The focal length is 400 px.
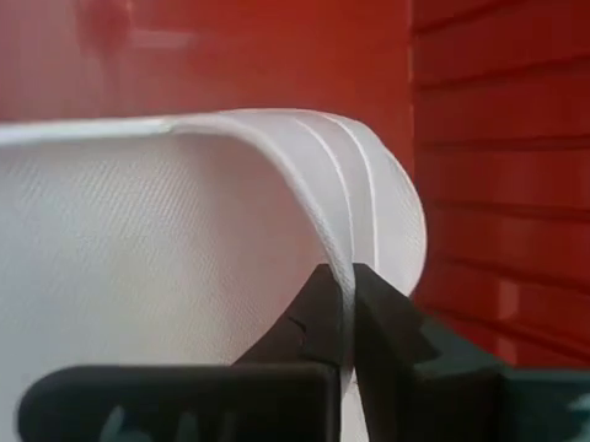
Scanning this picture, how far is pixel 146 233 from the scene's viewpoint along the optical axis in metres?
0.12

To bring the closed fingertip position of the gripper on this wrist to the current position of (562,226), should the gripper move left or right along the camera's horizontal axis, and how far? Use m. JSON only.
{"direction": "right", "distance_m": 0.114}

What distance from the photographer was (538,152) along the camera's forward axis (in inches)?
7.36

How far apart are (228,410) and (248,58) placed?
17.1cm

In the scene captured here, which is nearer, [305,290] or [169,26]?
[305,290]

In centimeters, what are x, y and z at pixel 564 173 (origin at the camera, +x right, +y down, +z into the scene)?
(12.3, -2.2, 18.0)

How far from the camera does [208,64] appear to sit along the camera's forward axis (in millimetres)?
169

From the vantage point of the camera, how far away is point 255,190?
0.12m

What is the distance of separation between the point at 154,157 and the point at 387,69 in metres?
0.16

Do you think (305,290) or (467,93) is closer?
(305,290)

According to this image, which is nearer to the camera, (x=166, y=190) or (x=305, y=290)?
(x=305, y=290)

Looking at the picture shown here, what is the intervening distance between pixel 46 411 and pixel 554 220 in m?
0.21

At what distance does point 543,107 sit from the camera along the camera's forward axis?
0.18 metres

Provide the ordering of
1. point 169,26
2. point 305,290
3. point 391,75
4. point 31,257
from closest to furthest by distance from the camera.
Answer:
point 305,290 → point 31,257 → point 169,26 → point 391,75

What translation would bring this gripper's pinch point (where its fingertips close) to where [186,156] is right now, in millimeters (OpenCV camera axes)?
(-43, -37, 8)

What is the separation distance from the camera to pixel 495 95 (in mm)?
198

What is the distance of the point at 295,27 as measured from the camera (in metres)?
0.19

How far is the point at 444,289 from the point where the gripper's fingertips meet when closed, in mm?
157

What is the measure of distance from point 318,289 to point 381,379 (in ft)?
0.09

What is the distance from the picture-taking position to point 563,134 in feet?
0.58

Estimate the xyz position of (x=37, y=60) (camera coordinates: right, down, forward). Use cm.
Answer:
(-8.9, -5.5, 13.6)

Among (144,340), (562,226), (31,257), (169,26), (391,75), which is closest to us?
(31,257)

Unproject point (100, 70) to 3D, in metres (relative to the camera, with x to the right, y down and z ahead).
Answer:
(-0.072, -0.056, 0.147)

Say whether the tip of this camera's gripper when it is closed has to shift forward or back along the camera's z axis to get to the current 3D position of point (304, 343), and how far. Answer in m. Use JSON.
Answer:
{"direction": "back", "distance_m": 0.045}

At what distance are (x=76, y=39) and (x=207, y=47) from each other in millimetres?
49

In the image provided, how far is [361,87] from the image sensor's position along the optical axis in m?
0.22

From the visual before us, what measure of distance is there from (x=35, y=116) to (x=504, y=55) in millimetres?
205
